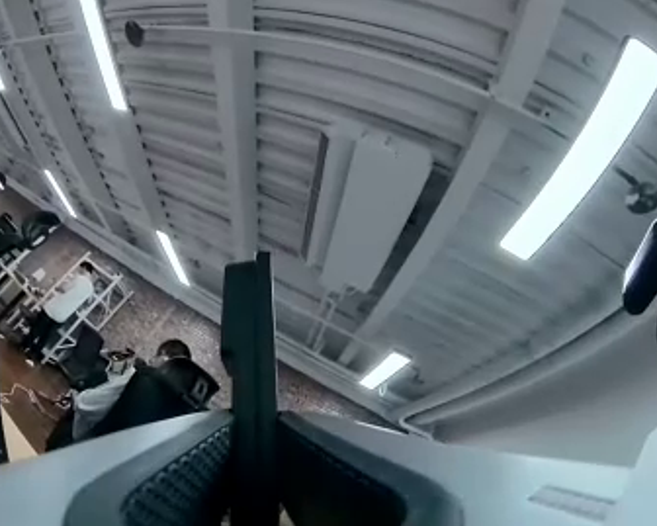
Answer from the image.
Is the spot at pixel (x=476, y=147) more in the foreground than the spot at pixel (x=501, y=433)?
Yes.
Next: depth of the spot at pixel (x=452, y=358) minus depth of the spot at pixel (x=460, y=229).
~125 cm.
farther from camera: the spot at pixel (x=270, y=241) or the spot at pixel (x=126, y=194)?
The spot at pixel (x=126, y=194).
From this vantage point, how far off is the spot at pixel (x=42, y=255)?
~416 cm.
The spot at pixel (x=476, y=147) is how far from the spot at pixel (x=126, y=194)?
~506 cm.
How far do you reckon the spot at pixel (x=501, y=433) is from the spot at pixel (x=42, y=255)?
~821 cm.
